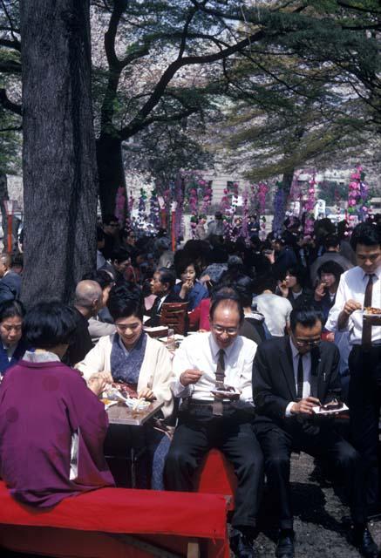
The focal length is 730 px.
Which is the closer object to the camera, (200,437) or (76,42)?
(200,437)

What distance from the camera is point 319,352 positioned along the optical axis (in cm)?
519

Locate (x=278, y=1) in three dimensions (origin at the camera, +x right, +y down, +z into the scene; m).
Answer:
(1.65, -5.22, 13.74)

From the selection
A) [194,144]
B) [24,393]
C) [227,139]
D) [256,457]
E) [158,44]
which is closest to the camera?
[24,393]

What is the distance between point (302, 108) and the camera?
17.6 metres

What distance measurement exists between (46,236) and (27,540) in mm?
3535

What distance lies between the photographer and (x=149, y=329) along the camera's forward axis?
22.9 ft

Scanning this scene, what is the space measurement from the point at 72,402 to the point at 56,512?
595 mm

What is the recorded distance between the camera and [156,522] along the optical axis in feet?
12.9

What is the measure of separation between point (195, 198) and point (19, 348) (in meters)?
13.1

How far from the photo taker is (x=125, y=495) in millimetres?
4047

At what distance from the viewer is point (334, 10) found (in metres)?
11.4

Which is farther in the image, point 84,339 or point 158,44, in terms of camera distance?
point 158,44

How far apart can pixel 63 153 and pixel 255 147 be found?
18.6 meters

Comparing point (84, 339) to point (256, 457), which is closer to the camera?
point (256, 457)

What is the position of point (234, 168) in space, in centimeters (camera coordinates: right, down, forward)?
(184, -455, 3020)

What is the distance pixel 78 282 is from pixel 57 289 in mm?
222

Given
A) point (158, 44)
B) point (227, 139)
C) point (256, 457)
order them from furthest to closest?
1. point (227, 139)
2. point (158, 44)
3. point (256, 457)

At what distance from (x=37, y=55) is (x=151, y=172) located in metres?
20.2

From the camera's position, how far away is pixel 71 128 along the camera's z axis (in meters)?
6.97

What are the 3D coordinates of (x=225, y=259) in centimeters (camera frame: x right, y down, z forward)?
(54, -30, 1126)

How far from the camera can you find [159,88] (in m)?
14.3

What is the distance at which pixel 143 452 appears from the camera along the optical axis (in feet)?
16.7
